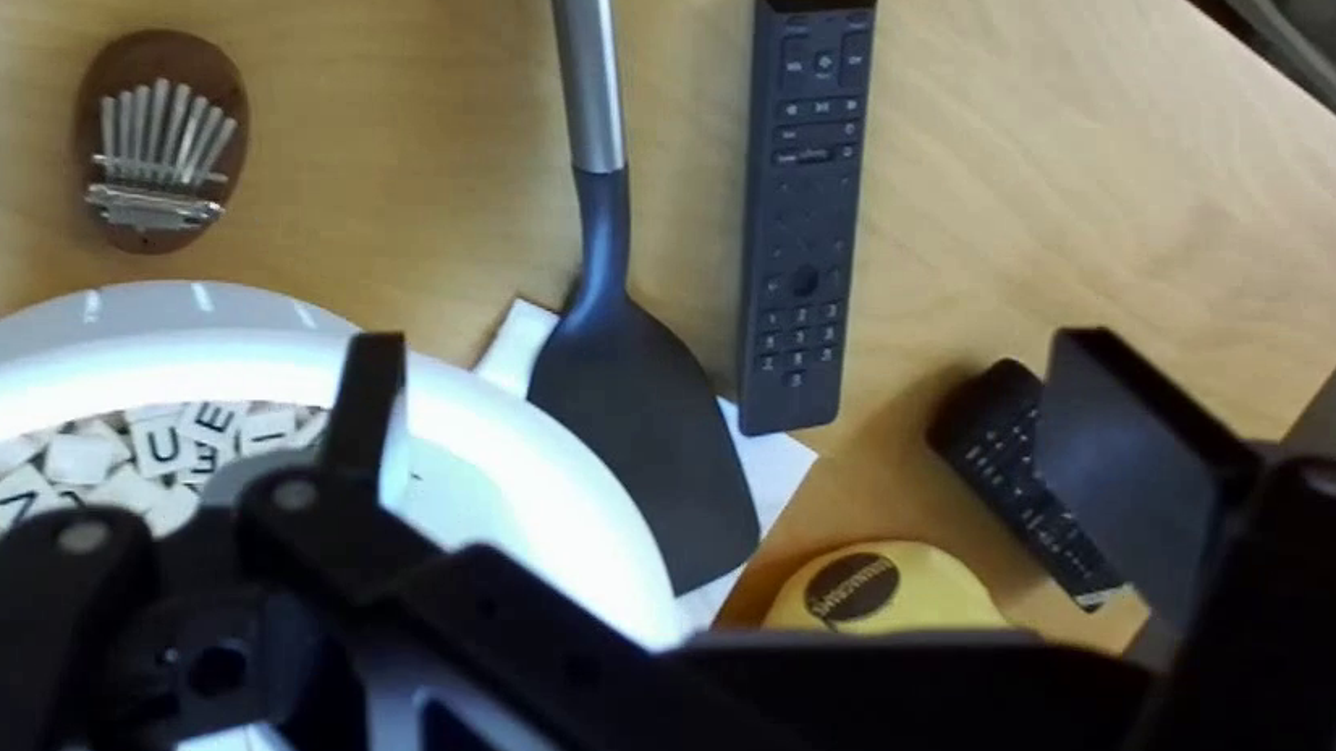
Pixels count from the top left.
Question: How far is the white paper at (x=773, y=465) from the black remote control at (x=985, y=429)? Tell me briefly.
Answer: approx 93 mm

